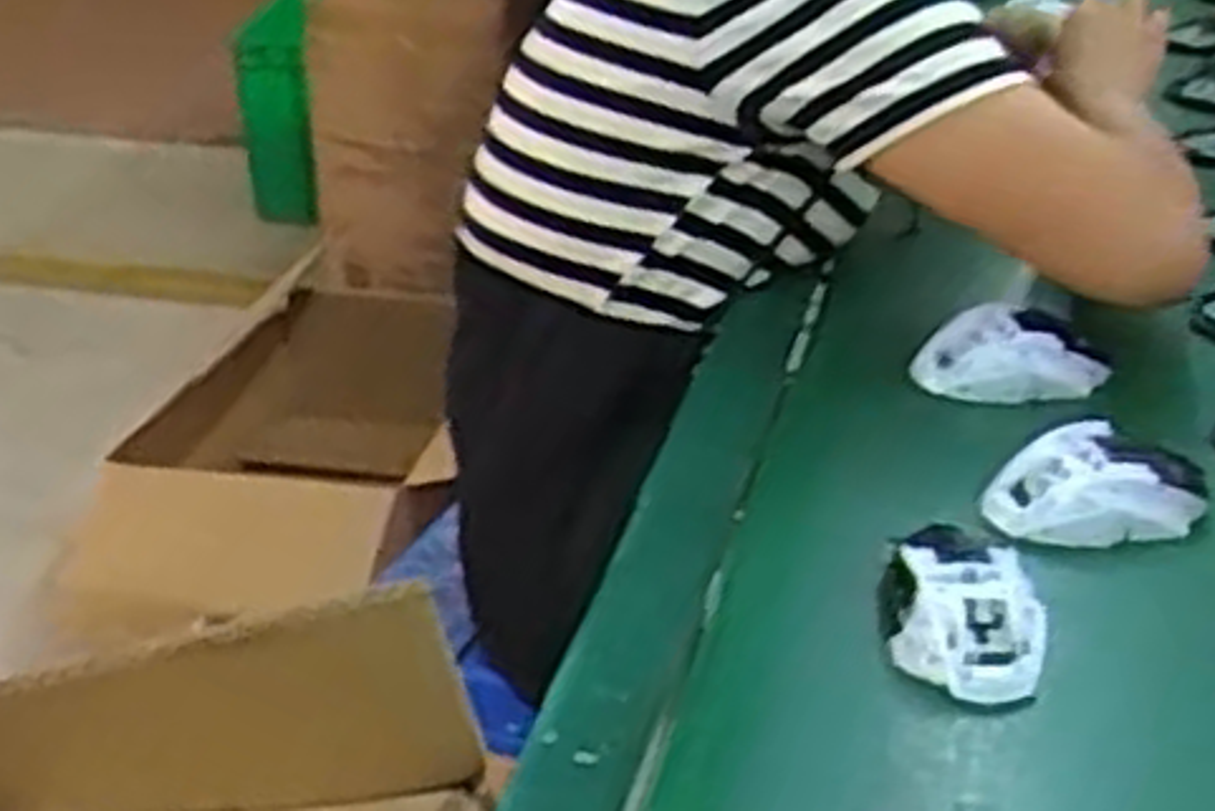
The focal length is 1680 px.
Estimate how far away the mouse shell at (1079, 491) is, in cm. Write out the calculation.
Opposite edges: (978, 500), (1209, 500)
Actual span ≈ 11.5 cm
Span in the image = 1209 − 978 = 231 px
Depth = focal length × actual span ÷ span in the image = 1680 × 11.5 ÷ 231 = 83.6 cm
